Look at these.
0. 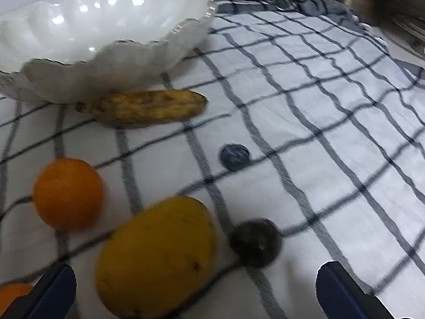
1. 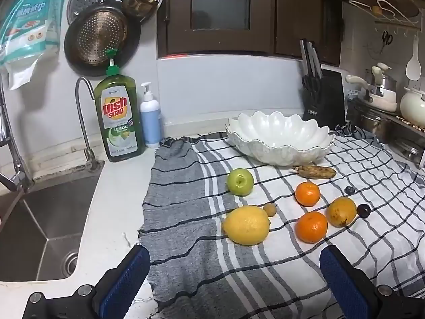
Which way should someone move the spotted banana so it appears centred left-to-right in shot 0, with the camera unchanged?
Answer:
Right.
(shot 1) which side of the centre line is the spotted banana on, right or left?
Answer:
Right.
